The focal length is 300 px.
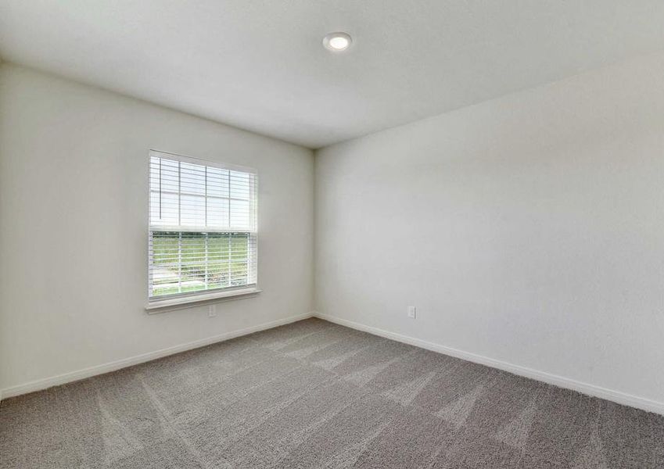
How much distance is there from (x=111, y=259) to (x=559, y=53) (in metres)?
3.92

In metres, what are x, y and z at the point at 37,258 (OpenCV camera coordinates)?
(-2.30, 0.19, 2.35)

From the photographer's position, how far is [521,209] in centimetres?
266

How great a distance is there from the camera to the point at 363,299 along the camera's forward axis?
3.88 m

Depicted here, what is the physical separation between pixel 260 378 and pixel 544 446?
2.05 meters

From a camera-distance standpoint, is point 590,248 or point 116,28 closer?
point 116,28

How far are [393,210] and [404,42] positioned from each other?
6.19ft

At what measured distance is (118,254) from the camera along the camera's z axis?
2740 mm

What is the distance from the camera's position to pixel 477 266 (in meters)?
2.92

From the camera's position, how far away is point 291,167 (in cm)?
419

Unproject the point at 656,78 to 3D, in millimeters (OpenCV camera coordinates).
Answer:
(2273, -1093, 2104)

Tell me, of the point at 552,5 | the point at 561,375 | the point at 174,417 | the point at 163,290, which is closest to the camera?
the point at 552,5

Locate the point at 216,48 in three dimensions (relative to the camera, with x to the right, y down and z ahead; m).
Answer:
(-0.79, -1.27, 2.05)

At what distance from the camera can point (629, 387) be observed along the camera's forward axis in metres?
2.19

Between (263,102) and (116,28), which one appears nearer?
(116,28)

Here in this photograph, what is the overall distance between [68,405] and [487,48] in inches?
152

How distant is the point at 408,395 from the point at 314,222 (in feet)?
9.03

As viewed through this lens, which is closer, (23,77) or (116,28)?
(116,28)

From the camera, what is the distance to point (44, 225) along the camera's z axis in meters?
2.37

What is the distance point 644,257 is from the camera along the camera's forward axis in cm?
214

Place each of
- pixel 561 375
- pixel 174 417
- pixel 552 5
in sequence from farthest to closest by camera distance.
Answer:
pixel 561 375
pixel 174 417
pixel 552 5

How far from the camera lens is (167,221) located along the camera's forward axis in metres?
3.04

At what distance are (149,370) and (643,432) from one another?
370cm
